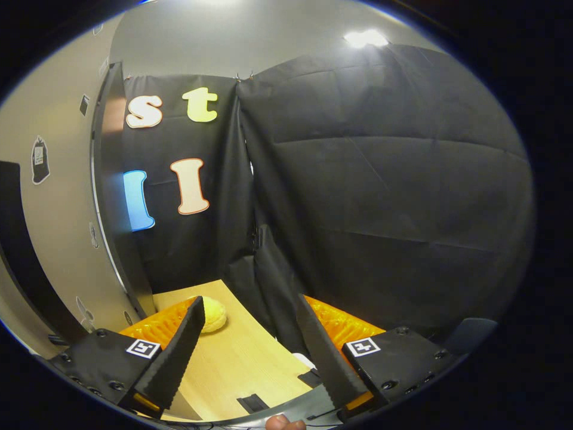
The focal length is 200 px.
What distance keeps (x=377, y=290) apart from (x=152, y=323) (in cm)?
70.5

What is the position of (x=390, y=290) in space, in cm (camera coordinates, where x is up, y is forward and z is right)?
(-29.4, 55.3, 38.8)

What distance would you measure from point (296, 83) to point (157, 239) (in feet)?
3.422

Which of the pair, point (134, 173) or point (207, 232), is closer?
point (134, 173)

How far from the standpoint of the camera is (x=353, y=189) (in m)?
0.612

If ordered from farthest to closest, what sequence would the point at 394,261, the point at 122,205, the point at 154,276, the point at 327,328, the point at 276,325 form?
the point at 276,325 > the point at 154,276 > the point at 394,261 > the point at 122,205 > the point at 327,328

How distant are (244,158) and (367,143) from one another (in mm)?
620

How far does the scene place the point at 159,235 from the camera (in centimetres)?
73.5

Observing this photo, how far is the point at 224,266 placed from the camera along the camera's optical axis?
97.7 cm

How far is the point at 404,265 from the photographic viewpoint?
522 millimetres

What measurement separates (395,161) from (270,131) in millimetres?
543

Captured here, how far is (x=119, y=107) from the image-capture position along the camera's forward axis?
297 mm

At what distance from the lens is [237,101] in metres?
0.884

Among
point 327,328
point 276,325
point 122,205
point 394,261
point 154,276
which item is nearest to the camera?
point 327,328

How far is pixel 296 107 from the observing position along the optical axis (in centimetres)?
67.4

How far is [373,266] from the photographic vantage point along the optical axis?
59.7cm

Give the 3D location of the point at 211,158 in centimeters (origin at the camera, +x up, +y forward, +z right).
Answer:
(33.0, 86.6, -36.9)

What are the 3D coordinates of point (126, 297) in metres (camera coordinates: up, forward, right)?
(-0.198, 0.247, -0.320)

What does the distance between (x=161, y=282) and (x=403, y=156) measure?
118.9cm

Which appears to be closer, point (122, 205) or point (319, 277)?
point (122, 205)

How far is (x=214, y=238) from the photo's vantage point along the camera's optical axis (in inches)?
36.81

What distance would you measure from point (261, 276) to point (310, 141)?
79.6cm

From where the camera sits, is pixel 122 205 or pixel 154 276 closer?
pixel 122 205
